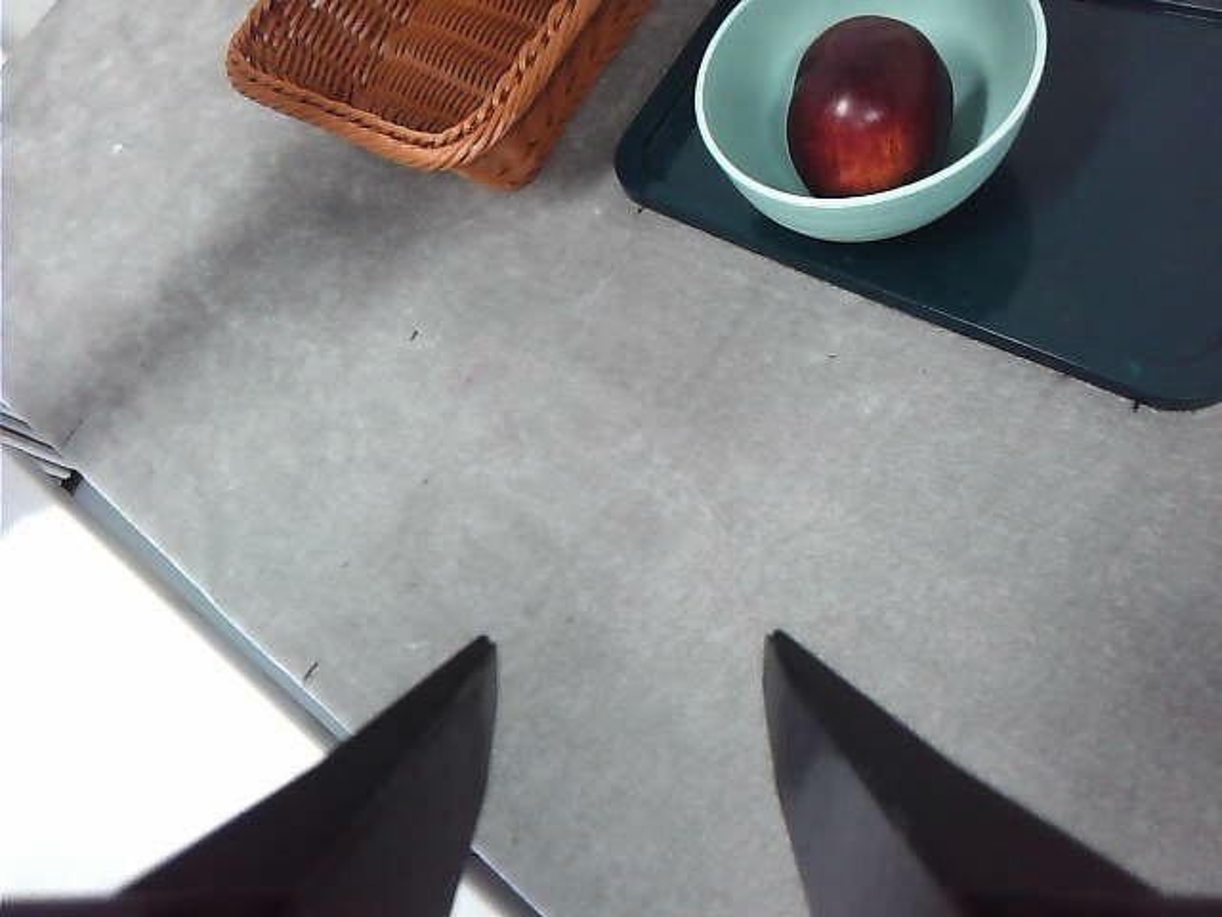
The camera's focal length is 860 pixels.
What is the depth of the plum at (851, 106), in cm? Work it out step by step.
Physical span ≈ 5.6 cm
Endpoints: (789, 106), (951, 106)
Apparent span = 951 - 789 = 162 px
Distance = focal length * physical span / apparent span = 860 * 5.6 / 162 = 29.7 cm
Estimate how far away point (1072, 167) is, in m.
0.324
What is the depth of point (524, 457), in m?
0.364
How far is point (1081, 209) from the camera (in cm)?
31.7
